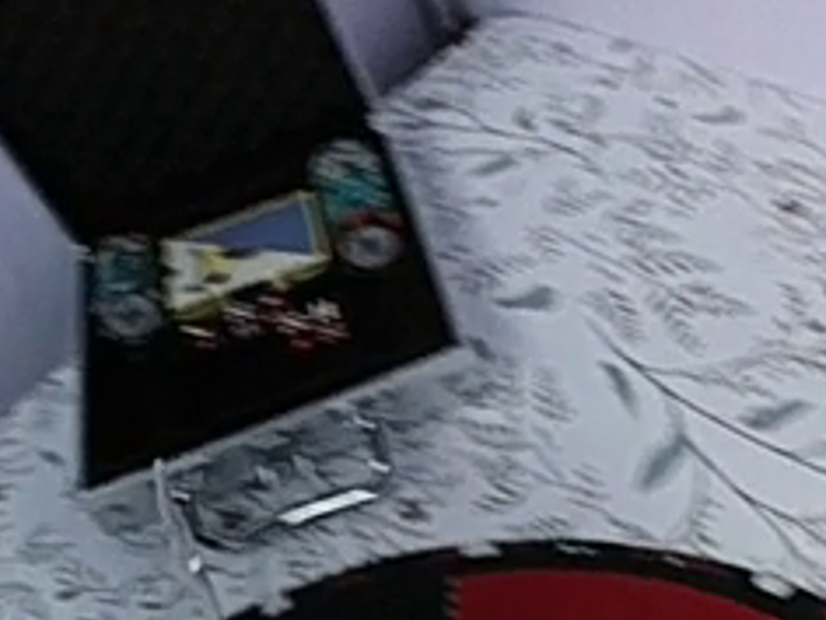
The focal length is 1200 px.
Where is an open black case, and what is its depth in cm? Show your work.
Location: (194, 148)
Opposite edges: (53, 213), (366, 90)
Span in pixels = √((366 − 53)² + (213 − 90)²) = 336 px
True span ≈ 20.1 cm
Depth = focal length × true span ÷ span in pixels = 1200 × 20.1 ÷ 336 = 71.8 cm
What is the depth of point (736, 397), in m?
0.508
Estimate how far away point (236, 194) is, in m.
0.695
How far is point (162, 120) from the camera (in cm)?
67.1
